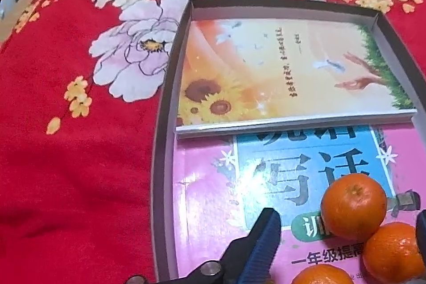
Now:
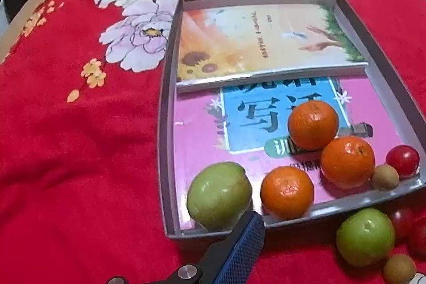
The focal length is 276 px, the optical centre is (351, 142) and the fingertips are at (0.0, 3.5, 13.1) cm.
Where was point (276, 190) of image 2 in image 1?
out of view
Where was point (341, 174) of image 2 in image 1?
[390, 276]
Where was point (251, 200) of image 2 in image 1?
out of view
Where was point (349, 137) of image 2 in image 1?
[397, 222]
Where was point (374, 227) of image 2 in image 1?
out of view
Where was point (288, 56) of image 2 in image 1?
[321, 94]
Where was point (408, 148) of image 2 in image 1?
out of view
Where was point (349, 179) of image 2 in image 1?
[397, 280]
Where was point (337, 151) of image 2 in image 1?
[384, 245]
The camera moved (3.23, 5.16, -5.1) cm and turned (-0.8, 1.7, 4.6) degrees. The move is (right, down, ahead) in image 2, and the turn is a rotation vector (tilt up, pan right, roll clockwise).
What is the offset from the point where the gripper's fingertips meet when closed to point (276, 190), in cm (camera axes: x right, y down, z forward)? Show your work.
Same point in image 1: out of view, so can't triangulate
Estimated depth ≈ 17.6 cm
Right of the camera ≈ -4.9 cm
Down from the camera ≈ 3.2 cm
From the fingertips = (right, down, depth) - fingertips = (-4.9, 3.2, 17.6) - (0.0, 3.5, 13.1) = (-4.9, -0.3, 4.5) cm
Between the fingers? no
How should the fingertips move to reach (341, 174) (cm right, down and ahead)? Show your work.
Same point in image 1: (390, 276)
Lens distortion: too large to triangulate
Estimated depth ≈ 20.3 cm
Right of the camera = (x - centre x) * depth / focal length = (341 - 351) * 20.3 / 276 = -0.7 cm
Down from the camera = (y - centre y) * depth / focal length = (174 - 142) * 20.3 / 276 = 2.4 cm
From the fingertips = (right, down, depth) - fingertips = (-0.7, 2.4, 20.3) - (0.0, 3.5, 13.1) = (-0.7, -1.1, 7.2) cm
Between the fingers? no
